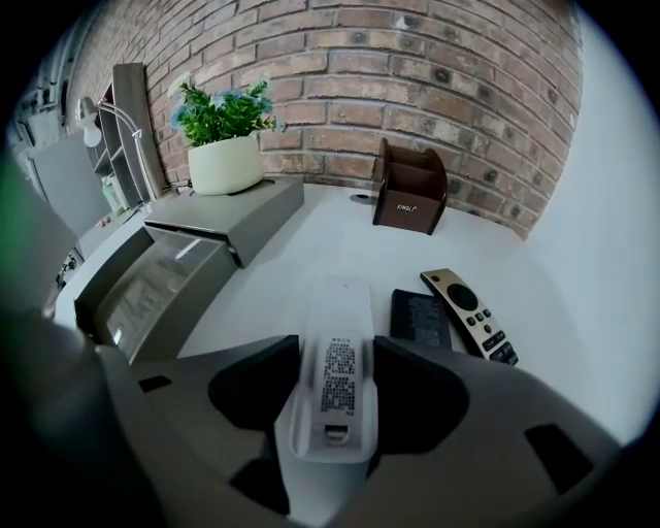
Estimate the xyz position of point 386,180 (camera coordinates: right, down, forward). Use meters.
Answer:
(0.073, -0.114, 0.196)

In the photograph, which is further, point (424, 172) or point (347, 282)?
point (424, 172)

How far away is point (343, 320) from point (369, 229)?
161mm

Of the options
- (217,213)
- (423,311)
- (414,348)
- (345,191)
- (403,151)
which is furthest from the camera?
(345,191)

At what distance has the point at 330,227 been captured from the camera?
23.0cm

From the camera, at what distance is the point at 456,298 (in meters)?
0.126

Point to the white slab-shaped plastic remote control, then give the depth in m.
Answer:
[337,308], 0.115 m

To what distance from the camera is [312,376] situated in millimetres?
88

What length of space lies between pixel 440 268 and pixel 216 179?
0.338 meters

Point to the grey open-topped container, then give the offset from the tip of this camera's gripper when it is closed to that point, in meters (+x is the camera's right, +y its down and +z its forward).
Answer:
[196, 273], offset (-0.111, -0.044, 0.002)

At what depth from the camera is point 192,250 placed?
0.129m

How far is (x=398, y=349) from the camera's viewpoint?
7.1cm

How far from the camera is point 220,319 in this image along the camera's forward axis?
120mm

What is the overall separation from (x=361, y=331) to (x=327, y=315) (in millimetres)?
27

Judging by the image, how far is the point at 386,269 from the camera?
17.4 cm

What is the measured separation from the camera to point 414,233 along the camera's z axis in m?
0.231

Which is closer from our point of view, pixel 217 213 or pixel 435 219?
pixel 217 213

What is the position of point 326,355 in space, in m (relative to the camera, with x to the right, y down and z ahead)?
(-0.005, 0.060, 0.093)

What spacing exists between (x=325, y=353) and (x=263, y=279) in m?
0.100
